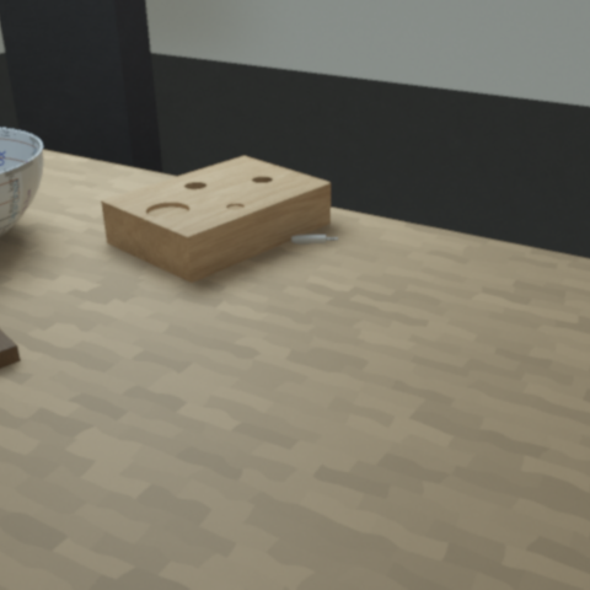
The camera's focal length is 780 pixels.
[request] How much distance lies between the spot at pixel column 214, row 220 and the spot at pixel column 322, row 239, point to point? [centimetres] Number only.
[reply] 13.2
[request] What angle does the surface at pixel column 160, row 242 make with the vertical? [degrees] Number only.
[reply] 0
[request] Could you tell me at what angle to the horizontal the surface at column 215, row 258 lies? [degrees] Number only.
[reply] 90
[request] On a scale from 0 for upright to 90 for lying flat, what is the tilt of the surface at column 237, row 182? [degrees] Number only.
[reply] 90
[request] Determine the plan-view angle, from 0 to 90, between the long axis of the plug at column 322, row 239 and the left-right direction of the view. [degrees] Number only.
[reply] 0
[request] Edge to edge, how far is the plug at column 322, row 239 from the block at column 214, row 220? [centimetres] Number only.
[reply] 0.5
